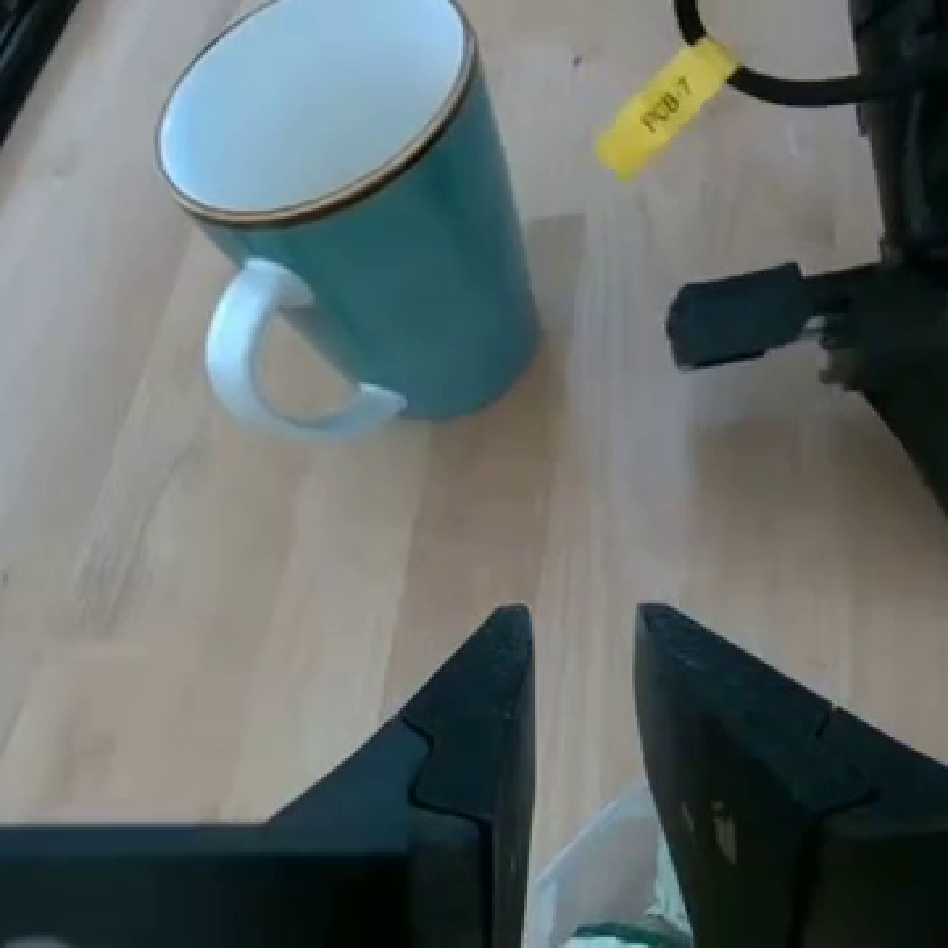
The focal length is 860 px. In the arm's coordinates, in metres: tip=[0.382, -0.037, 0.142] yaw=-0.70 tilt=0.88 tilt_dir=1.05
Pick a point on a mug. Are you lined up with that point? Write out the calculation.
Mug: at (327, 143)
Where the gripper would land if it went straight down: (653, 808)
Gap right in the picture ≈ -0.061 m
Gap up in the picture ≈ 0.146 m
Picture right, in the arm's axes = (cos(yaw), sin(yaw)) = (cos(-0.70), sin(-0.70)) = (0.765, -0.644)
Picture up, in the arm's axes = (-sin(yaw), cos(yaw)) = (0.644, 0.765)
Move = gap right × picture right + gap up × picture up = -0.061 × (0.765, -0.644) + 0.146 × (0.644, 0.765) = (0.047, 0.151) m
Goal = tip + move = (0.382, -0.037) + (0.047, 0.151) = (0.429, 0.114) m
Distance to move = √(0.047² + 0.151²) = 0.158 m
Lined up (within 0.02 m)? 0.158 ≥ 0.02, so no
